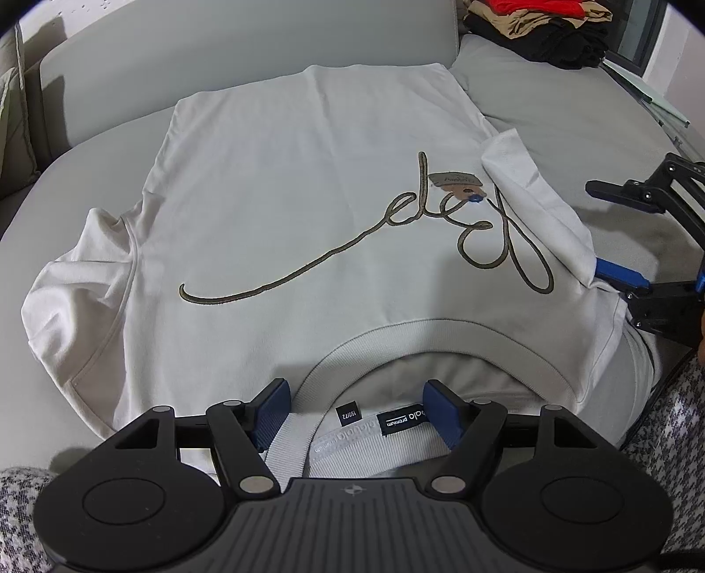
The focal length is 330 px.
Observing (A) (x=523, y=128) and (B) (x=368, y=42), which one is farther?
(B) (x=368, y=42)

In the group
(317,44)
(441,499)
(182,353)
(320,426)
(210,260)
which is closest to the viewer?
(441,499)

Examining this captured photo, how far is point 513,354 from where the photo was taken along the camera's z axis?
6.77 inches

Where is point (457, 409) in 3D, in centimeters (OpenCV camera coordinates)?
(3.5, 3.3, 10.6)

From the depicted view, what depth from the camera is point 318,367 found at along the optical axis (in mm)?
172

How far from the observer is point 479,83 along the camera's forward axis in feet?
1.266

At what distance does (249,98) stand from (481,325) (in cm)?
43.5

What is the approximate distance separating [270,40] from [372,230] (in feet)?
1.454

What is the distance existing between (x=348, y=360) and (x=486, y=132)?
0.338 metres

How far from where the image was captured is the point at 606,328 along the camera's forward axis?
184 mm

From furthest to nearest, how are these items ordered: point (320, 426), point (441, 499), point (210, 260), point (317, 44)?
point (317, 44) → point (210, 260) → point (320, 426) → point (441, 499)

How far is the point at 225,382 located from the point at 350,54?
0.530 meters

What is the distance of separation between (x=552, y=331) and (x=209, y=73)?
60.0 centimetres

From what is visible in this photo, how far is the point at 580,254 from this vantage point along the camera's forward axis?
203mm

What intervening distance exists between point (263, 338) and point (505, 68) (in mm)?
506

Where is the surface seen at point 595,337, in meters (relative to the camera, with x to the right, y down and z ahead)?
(0.161, 0.017, 0.179)

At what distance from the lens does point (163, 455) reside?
0.064 m

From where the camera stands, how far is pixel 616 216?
22.6 centimetres

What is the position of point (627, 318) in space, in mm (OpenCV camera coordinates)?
(218, 5, 199)

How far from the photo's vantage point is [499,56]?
1.232 feet

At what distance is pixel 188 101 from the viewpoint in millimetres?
386

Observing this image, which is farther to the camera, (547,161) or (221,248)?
(547,161)
